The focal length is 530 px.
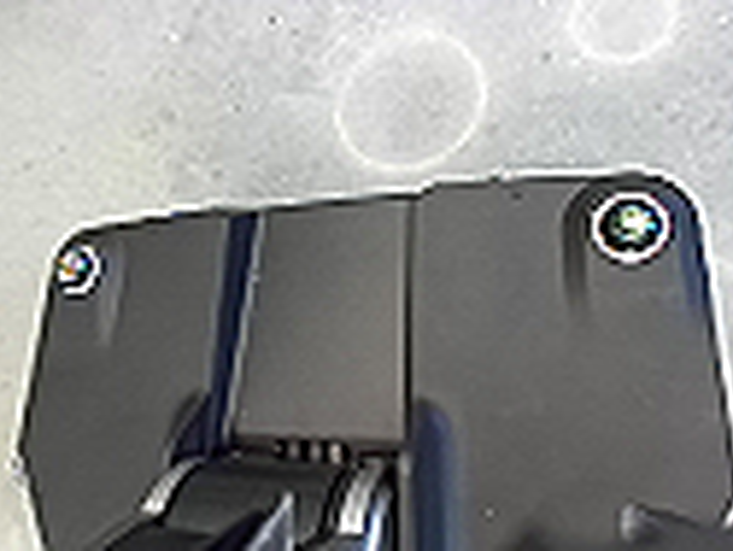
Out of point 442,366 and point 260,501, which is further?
point 442,366

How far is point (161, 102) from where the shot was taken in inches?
37.11

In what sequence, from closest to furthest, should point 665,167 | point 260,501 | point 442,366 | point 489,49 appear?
point 260,501 < point 442,366 < point 665,167 < point 489,49

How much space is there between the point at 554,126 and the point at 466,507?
1.774 ft

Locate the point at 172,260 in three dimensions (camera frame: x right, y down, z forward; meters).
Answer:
(-0.199, -0.015, 0.552)

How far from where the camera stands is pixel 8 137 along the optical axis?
105.0 centimetres

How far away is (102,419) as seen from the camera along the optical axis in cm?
53.2

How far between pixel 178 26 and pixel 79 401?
0.695 metres

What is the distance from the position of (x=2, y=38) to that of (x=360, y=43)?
779 mm

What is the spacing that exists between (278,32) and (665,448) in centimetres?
82.7

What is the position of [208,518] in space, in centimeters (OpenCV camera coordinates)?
(-11.0, 17.0, 37.3)

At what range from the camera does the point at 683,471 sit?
14.25 inches

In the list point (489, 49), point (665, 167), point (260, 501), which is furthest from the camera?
point (489, 49)

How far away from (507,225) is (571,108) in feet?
1.243

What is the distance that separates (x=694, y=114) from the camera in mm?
670

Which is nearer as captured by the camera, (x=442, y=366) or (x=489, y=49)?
(x=442, y=366)

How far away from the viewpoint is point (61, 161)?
0.997 m

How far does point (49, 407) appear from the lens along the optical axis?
56.0cm

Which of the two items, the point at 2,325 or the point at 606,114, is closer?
the point at 606,114

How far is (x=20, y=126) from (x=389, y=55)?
740 mm

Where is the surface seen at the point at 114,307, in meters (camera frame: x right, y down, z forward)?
(-0.262, 0.034, 0.561)

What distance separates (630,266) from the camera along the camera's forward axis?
0.401 metres

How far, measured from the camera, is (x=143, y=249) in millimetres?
568
